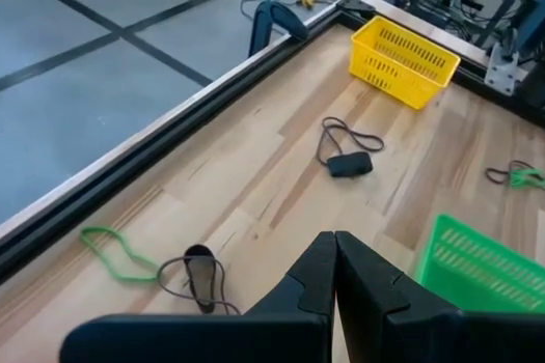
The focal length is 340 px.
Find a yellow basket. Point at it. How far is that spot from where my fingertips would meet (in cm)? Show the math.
Where the fingertips would meet: at (337, 248), depth ≈ 11.0 cm
Yellow basket: at (398, 48), depth ≈ 56.3 cm
Forward = object depth - fingertip depth = 56.3 - 11.0 = 45.3 cm
Right of the fingertips ≈ 14.4 cm
Down from the fingertips ≈ -25.7 cm
Straight-line distance = √(forward² + right² + down²) = √(45.3² + 14.4² + (-25.7)²) = 54.0 cm
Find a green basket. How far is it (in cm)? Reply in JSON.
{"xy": [473, 271], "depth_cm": 33.7}
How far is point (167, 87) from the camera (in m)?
1.680
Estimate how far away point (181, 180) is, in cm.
33.9
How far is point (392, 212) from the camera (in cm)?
38.0
